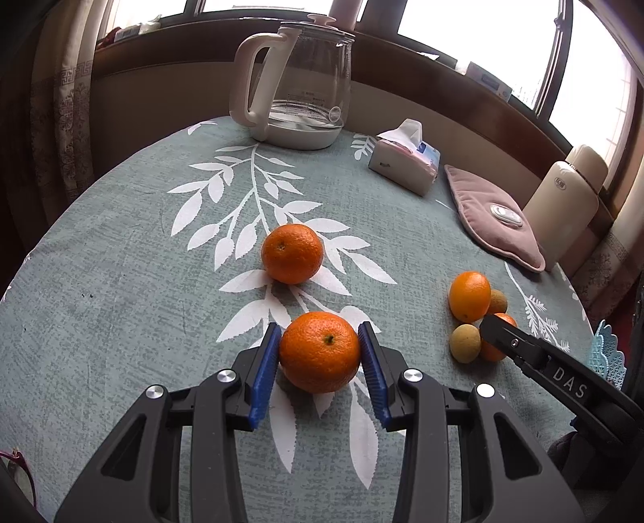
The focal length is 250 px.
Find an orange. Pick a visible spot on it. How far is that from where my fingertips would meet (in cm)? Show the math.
Where the fingertips would meet: at (318, 330), depth: about 13.1 cm
Orange: at (318, 345), depth: about 10.0 cm
Forward = object depth - fingertip depth = 10.0 - 13.1 = -3.1 cm
Right of the fingertips: about 0.0 cm
Down from the fingertips: about -0.1 cm
Total distance = sqrt(forward^2 + right^2 + down^2) = sqrt((-3.1)^2 + 0.0^2 + (-0.1)^2) = 3.1 cm
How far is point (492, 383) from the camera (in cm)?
14.3
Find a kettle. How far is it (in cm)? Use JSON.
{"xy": [300, 100], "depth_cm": 29.6}
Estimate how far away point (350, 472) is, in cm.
9.1
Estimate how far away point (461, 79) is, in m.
0.35
